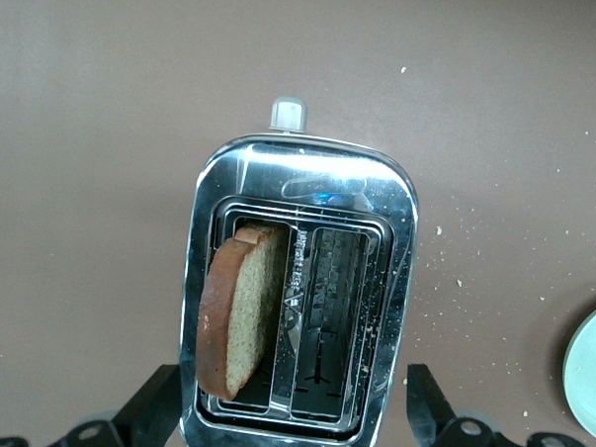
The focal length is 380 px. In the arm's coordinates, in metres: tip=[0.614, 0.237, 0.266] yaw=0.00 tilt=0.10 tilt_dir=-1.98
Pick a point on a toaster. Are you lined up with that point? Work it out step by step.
Toaster: pixel (312, 402)
Going straight down, the gripper lands at: (309, 296)
Error right in the image: about -0.001 m
Error up in the image: about -0.088 m
Image right, in the arm's axes = (cos(yaw), sin(yaw)) = (cos(0.00), sin(0.00)) = (1.000, 0.000)
Image up, in the arm's axes = (-sin(yaw), cos(yaw)) = (0.000, 1.000)
Move = error right * image right + error up * image up = -0.001 * (1.000, 0.000) + (-0.088) * (0.000, 1.000) = (-0.001, -0.088) m
Goal = tip + move = (0.614, 0.237) + (-0.001, -0.088) = (0.613, 0.149) m
Length of the move = sqrt((-0.001)^2 + (-0.088)^2) = 0.088 m
Lined up (within 0.02 m)? 0.088 >= 0.02, so no
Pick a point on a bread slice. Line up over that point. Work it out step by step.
Bread slice: pixel (242, 292)
Going straight down, the gripper lands at: (309, 296)
Error right in the image: about -0.038 m
Error up in the image: about 0.014 m
Image right, in the arm's axes = (cos(yaw), sin(yaw)) = (cos(0.00), sin(0.00)) = (1.000, 0.000)
Image up, in the arm's axes = (-sin(yaw), cos(yaw)) = (0.000, 1.000)
Move = error right * image right + error up * image up = -0.038 * (1.000, 0.000) + 0.014 * (0.000, 1.000) = (-0.038, 0.014) m
Goal = tip + move = (0.614, 0.237) + (-0.038, 0.014) = (0.576, 0.251) m
Length of the move = sqrt((-0.038)^2 + 0.014^2) = 0.040 m
Already lined up (within 0.02 m)? 0.040 >= 0.02, so no
